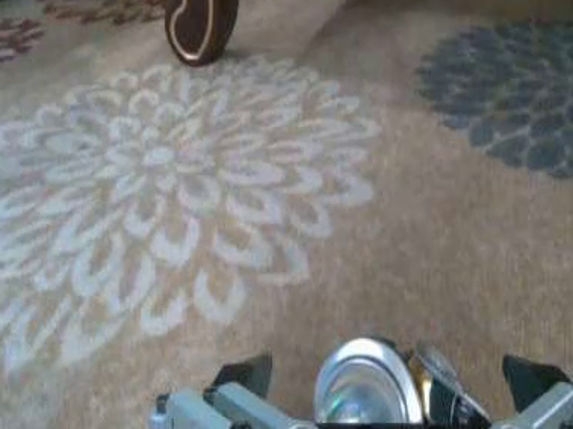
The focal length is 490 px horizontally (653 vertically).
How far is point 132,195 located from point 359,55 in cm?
33.1

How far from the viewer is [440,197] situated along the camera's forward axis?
0.413 meters

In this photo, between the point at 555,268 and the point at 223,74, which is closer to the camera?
the point at 555,268

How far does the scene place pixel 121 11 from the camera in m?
0.906

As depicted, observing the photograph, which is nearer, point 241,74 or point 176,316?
point 176,316

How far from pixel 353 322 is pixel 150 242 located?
0.616 ft

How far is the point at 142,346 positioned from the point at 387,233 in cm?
19.1

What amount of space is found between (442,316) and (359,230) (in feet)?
0.325

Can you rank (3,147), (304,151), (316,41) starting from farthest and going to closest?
1. (316,41)
2. (3,147)
3. (304,151)

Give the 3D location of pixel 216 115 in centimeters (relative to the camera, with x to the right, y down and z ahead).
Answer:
(-7.6, -8.6, 57.7)

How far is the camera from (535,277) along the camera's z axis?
0.331 meters

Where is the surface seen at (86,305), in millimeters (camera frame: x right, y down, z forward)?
(-143, 50, 385)

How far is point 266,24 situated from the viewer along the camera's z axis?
0.776 meters

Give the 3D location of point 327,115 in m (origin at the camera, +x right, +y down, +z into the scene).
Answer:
(0.047, -0.083, 0.545)

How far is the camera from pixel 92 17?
0.892m

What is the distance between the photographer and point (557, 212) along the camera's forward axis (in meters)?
0.376

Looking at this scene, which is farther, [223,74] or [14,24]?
[14,24]

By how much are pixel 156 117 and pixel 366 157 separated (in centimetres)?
26.1

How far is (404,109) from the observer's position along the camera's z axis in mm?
533

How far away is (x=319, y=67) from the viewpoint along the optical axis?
2.105 ft

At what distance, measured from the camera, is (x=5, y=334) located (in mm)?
376

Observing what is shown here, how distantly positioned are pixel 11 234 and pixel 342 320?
305mm

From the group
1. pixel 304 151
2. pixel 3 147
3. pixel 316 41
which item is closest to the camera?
pixel 304 151
